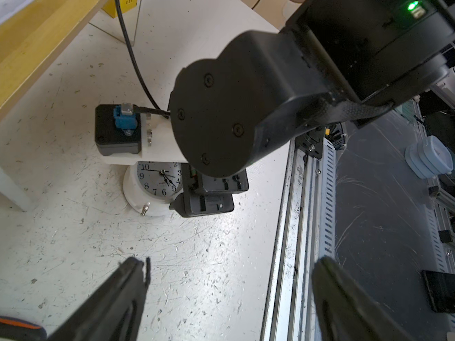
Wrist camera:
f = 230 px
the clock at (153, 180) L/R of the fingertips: Left.
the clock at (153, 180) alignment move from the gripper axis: 3.8 inches left, then 3.5 inches down.
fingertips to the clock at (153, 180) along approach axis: 7.0 inches.
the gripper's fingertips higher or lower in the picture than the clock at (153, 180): Lower.
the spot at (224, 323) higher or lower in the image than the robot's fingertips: Lower.
